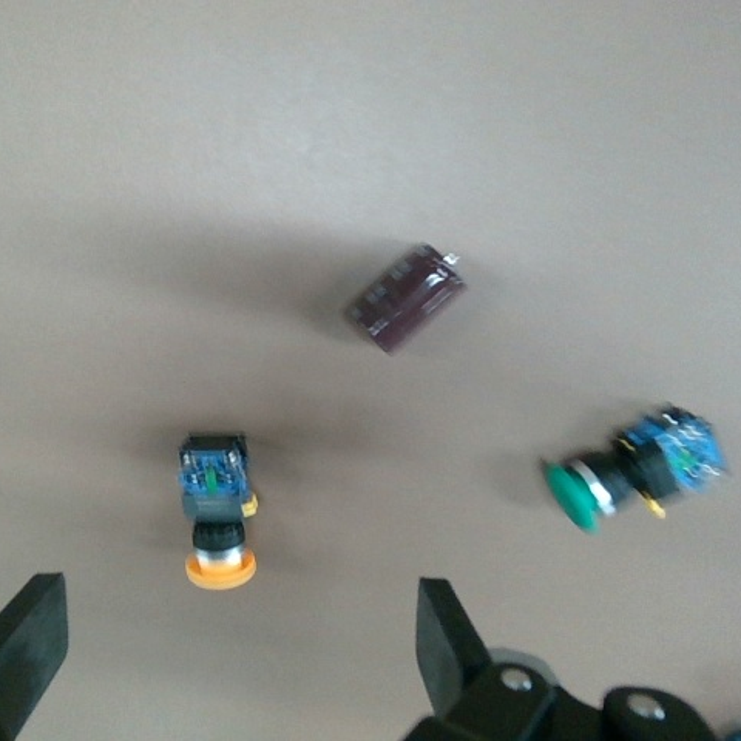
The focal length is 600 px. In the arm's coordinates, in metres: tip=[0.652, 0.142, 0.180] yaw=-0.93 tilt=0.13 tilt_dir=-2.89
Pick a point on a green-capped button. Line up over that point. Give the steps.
Green-capped button: pixel (629, 471)
Spot straight below the gripper: (279, 407)
Offset right in the picture ≈ 0.184 m
Offset up in the picture ≈ -0.028 m
Picture right, in the arm's axes = (cos(yaw), sin(yaw)) = (cos(-0.93), sin(-0.93)) = (0.598, -0.802)
Picture up, in the arm's axes = (-sin(yaw), cos(yaw)) = (0.802, 0.598)
Move = offset right · picture right + offset up · picture up = 0.184 · (0.598, -0.802) + (-0.028) · (0.802, 0.598) = (0.088, -0.164) m
New position = tip + move = (0.652, 0.142) + (0.088, -0.164) = (0.740, -0.022) m
Distance to move = √(0.088² + (-0.164)²) = 0.186 m
Lined up already (within 0.02 m)? 0.186 ≥ 0.02, so no
